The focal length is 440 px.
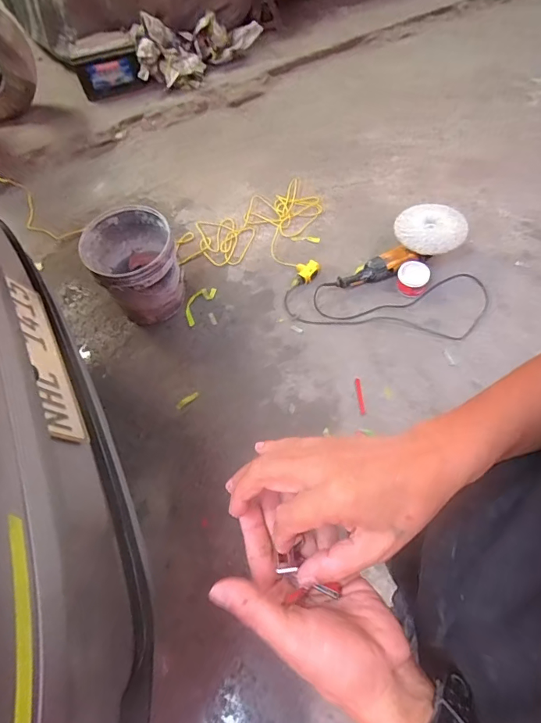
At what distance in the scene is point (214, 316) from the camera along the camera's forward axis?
1.63m

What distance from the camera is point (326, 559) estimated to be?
1.005ft

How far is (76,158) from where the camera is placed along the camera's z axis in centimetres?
197.5

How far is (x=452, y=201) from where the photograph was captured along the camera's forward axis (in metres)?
1.86

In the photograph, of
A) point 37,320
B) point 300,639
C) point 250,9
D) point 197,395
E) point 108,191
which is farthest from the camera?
point 250,9

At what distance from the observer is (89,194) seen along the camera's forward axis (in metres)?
1.93

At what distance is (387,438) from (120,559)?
585 millimetres

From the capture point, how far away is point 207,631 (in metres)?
1.18

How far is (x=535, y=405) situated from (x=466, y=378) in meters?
1.20

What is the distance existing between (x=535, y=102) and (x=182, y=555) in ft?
8.28

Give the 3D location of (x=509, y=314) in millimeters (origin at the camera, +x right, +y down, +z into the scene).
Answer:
(846, -167, 1557)

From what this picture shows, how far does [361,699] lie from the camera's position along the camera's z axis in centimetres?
26.9

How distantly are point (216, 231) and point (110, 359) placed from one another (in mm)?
663

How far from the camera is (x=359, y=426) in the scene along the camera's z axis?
1403 mm

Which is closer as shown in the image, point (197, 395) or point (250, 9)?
point (197, 395)

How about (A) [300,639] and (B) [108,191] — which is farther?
(B) [108,191]

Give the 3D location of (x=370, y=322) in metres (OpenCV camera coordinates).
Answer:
(0.358, -0.141, 1.571)

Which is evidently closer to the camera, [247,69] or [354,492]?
[354,492]

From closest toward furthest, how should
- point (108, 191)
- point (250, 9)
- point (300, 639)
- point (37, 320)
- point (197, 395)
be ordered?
point (300, 639)
point (37, 320)
point (197, 395)
point (108, 191)
point (250, 9)

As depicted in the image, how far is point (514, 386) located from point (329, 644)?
0.765 ft

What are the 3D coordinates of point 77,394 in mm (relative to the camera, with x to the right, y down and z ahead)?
(-385, 65, 871)

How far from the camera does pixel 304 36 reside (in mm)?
2140

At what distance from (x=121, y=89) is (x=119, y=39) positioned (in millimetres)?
194
